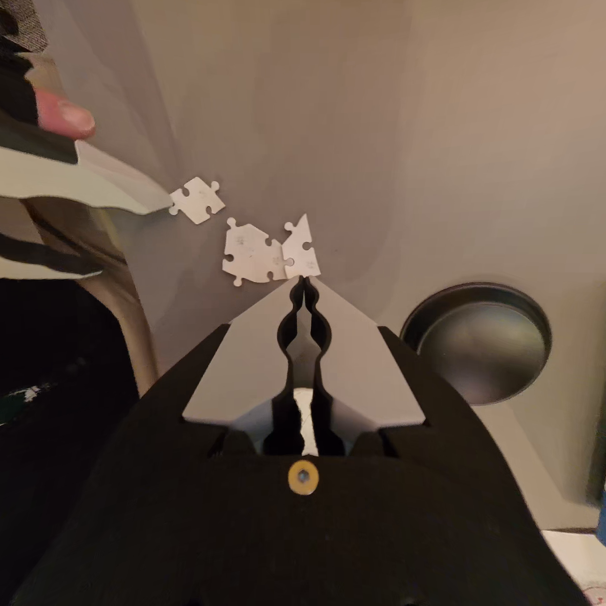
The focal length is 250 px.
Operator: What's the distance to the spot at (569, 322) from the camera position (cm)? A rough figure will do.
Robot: 16 centimeters
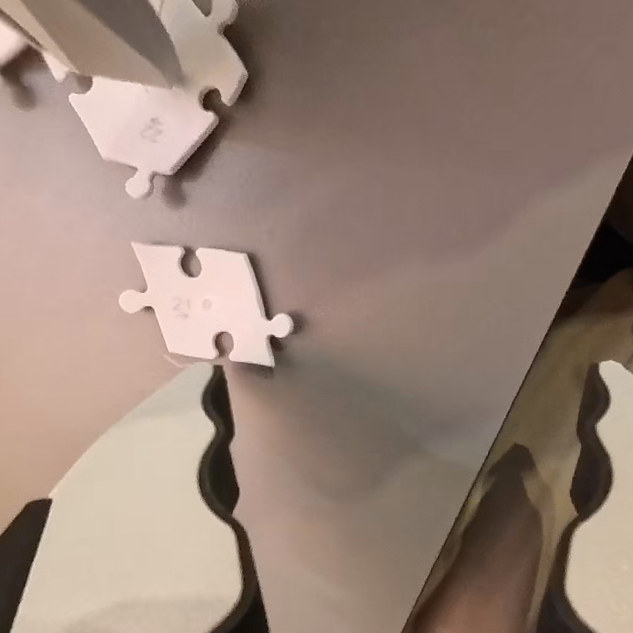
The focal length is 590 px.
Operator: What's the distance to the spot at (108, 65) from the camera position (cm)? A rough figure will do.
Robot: 13 centimeters
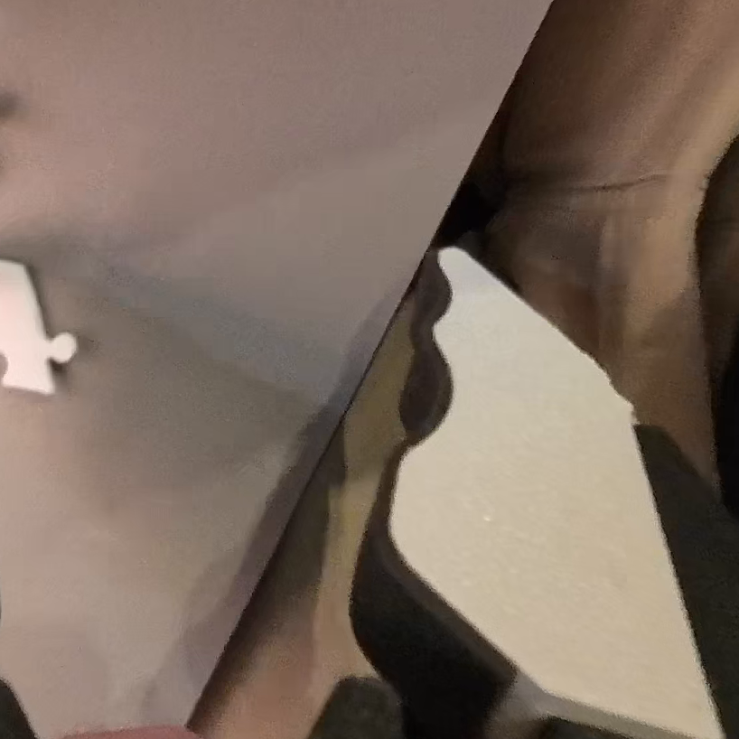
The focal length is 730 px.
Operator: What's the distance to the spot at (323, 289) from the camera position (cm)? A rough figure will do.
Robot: 15 centimeters
